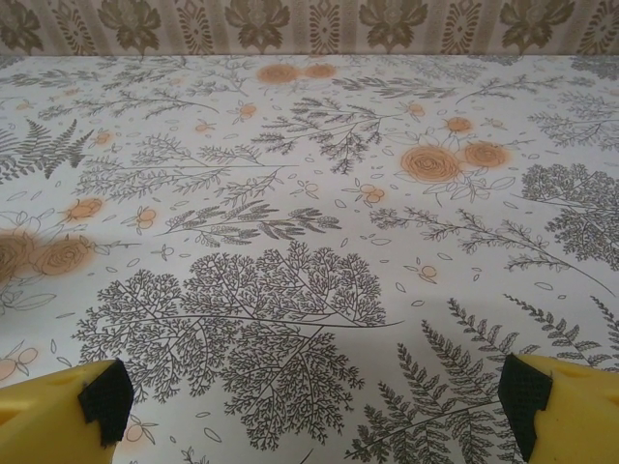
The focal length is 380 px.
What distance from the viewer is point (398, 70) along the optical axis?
0.355 m

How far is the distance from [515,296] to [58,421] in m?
0.194

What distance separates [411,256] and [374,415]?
0.287 ft

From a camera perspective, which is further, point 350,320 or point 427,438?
point 350,320

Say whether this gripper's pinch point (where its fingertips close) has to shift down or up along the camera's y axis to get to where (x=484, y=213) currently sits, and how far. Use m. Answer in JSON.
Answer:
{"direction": "up", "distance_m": 0.047}

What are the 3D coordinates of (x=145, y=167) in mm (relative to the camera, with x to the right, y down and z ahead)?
(-121, -46, 273)

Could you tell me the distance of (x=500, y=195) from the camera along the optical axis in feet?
0.788

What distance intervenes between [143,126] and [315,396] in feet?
0.842

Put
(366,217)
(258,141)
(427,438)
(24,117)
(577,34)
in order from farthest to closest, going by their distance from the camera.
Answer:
(577,34) → (24,117) → (258,141) → (366,217) → (427,438)

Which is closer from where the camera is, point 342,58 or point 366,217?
point 366,217

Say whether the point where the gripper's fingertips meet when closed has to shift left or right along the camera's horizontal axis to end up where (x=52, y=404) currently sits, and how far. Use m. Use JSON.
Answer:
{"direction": "left", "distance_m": 0.048}

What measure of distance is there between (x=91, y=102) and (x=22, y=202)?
12.7 centimetres

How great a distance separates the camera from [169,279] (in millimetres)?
207

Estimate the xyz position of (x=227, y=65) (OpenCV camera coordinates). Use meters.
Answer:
(-0.084, -0.166, 0.374)

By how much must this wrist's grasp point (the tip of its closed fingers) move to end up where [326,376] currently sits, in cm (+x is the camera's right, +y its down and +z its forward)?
(0.5, 2.9, 7.6)

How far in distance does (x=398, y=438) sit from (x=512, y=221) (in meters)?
0.143

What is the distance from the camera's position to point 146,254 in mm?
219

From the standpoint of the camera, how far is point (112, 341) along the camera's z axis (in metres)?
0.183

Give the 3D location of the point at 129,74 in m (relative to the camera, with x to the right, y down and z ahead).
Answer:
(-0.181, -0.155, 0.369)

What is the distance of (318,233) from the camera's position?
225mm

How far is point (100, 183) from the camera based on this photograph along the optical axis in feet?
0.863

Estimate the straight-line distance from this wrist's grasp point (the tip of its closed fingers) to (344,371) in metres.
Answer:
0.083

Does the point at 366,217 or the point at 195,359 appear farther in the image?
the point at 366,217

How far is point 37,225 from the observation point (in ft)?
0.780

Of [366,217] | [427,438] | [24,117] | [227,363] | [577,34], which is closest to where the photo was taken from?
[427,438]

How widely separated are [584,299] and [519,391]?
0.136 meters

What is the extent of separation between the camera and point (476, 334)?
0.587 feet
